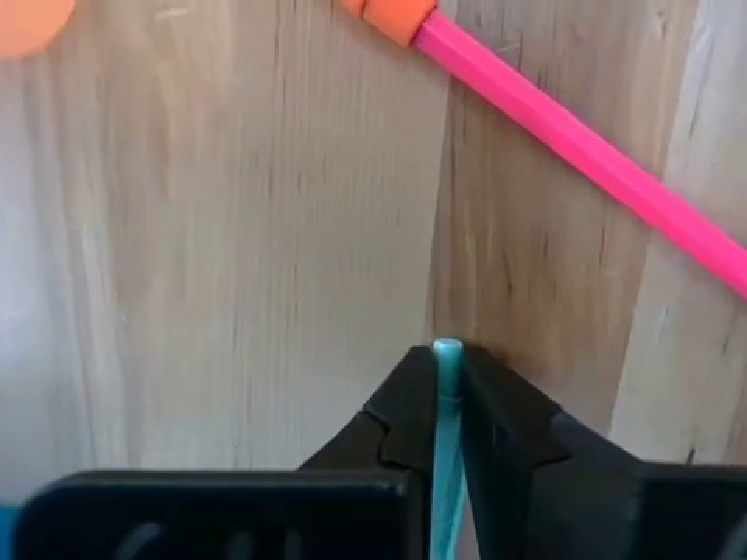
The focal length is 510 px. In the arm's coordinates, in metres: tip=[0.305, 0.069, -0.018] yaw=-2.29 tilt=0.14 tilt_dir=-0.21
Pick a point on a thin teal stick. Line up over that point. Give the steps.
Thin teal stick: pixel (447, 451)
Where the gripper would land: (451, 372)
Error right in the image ≈ 0.000 m
Error up in the image ≈ -0.015 m
Image right, in the arm's axes = (cos(yaw), sin(yaw)) = (cos(-2.29), sin(-2.29)) = (-0.659, -0.752)
Image up, in the arm's axes = (-sin(yaw), cos(yaw)) = (0.752, -0.659)
Move = error right · image right + error up · image up = 0.000 · (-0.659, -0.752) + (-0.015) · (0.752, -0.659) = (-0.011, 0.010) m
Target = tip + move = (0.305, 0.069) + (-0.011, 0.010) = (0.294, 0.079) m
Length of the move = √((-0.011)² + 0.010²) = 0.015 m
Lined up to begin with (within 0.02 m)? 0.015 < 0.02, so yes
